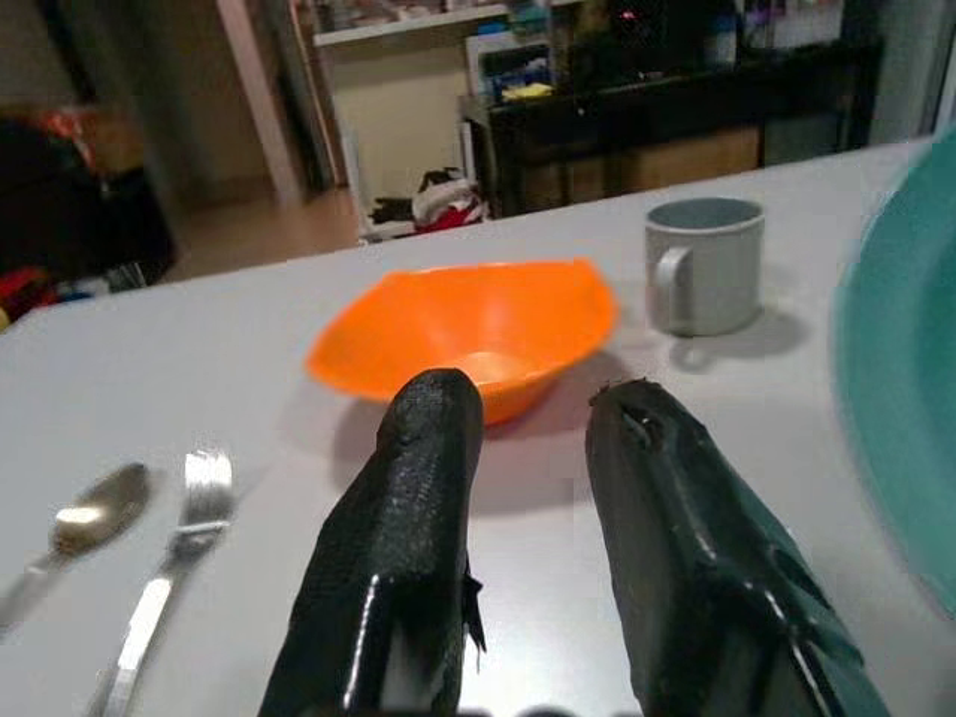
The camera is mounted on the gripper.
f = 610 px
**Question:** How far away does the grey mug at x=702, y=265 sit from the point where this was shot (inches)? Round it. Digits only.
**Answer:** 15

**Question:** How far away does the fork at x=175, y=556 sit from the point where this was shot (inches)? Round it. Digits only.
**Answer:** 12

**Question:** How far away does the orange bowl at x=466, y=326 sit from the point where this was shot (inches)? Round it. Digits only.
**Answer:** 17

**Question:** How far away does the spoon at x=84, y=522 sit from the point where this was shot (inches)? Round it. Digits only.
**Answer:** 12

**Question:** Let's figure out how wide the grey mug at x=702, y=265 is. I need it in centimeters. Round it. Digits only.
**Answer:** 7

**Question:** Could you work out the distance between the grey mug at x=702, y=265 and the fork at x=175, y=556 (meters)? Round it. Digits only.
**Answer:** 0.34

